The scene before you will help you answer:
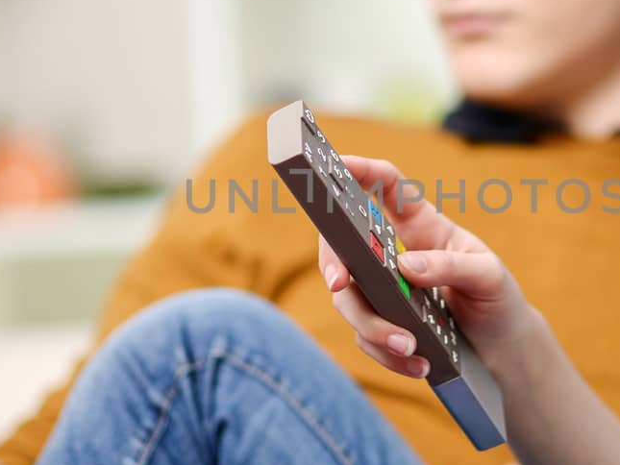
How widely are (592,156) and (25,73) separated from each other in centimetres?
167

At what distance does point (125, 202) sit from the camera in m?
2.53

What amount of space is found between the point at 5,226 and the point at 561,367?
5.59 feet

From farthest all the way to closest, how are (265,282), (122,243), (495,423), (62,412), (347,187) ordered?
(122,243) > (265,282) > (62,412) > (495,423) > (347,187)

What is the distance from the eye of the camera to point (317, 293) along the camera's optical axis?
124 centimetres

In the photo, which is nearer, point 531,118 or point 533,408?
point 533,408

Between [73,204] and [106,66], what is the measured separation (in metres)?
0.26

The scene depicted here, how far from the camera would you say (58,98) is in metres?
2.73

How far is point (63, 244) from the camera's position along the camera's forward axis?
248cm

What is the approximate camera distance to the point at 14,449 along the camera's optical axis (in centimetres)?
115

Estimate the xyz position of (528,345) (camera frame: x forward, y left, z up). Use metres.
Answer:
(0.83, -0.12, -0.06)

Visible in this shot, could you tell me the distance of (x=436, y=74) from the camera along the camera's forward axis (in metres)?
2.68

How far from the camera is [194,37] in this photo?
2483 mm

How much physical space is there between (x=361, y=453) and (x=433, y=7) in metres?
0.49

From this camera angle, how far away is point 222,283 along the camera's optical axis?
128 cm

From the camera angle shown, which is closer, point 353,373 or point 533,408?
point 533,408

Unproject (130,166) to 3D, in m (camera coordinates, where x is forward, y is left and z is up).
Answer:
(2.66, 0.31, 0.11)

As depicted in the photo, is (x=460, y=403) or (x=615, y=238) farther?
(x=615, y=238)

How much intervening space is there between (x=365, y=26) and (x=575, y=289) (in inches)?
66.2

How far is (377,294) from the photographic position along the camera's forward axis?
0.69 metres

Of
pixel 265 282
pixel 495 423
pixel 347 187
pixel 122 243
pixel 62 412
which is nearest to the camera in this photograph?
pixel 347 187

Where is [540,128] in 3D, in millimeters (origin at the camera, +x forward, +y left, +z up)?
(1320, -201, 91)

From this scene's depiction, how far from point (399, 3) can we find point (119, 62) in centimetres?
51
